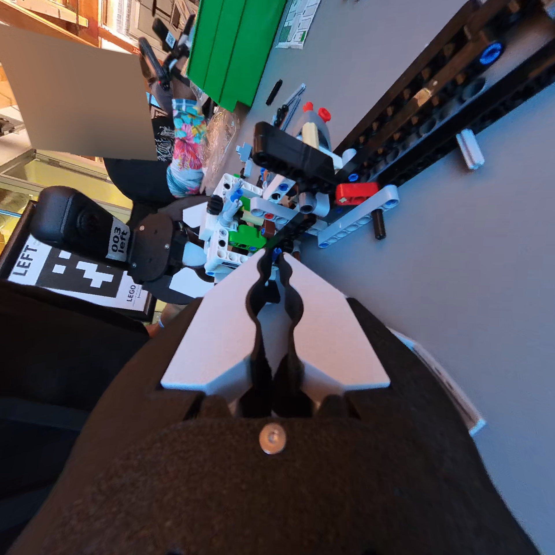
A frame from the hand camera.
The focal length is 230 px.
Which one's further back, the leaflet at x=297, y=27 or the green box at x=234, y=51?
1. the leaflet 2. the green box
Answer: 2. the green box
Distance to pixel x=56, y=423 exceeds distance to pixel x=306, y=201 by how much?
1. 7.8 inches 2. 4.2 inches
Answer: 2. 4.2 inches
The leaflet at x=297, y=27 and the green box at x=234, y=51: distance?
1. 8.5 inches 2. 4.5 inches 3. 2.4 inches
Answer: 2. 4.5 inches
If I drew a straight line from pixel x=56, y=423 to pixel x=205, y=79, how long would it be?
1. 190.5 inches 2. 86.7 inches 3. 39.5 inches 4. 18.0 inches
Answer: 4. 18.0 inches
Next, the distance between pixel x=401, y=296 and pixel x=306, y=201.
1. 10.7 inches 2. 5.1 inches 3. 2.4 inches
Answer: 3. 2.4 inches
